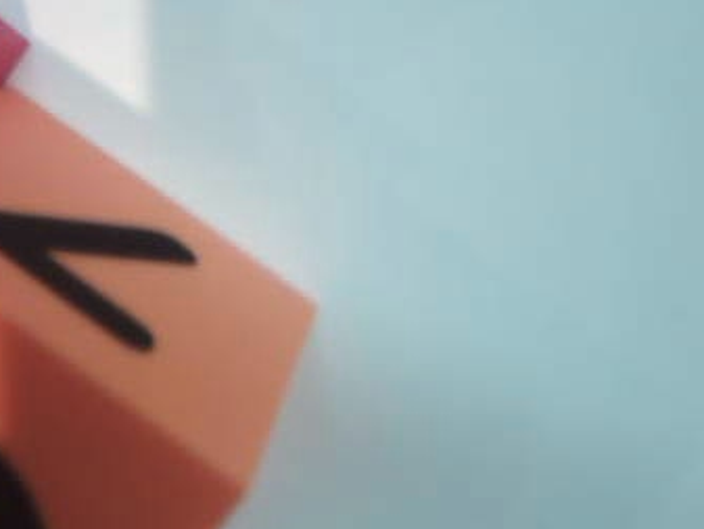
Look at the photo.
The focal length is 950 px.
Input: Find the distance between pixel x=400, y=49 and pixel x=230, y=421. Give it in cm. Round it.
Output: 6 cm
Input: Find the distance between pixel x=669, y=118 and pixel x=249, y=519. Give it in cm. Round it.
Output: 8 cm
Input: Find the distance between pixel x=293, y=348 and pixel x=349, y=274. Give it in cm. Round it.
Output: 2 cm
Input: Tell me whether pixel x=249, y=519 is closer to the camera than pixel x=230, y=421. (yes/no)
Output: no
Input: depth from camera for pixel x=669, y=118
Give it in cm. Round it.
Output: 12 cm
